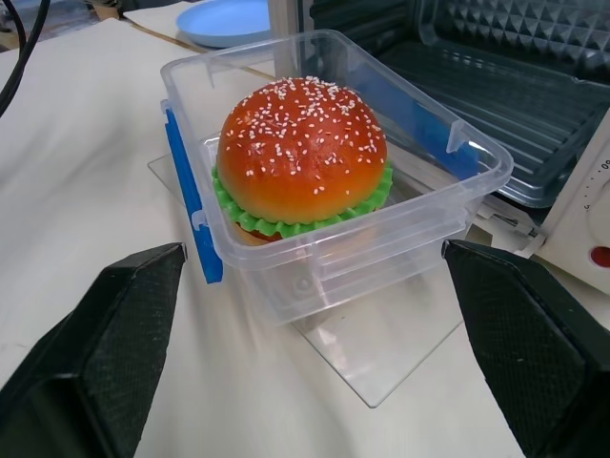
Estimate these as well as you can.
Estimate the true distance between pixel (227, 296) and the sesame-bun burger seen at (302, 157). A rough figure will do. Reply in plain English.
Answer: Around 4 inches, point to point.
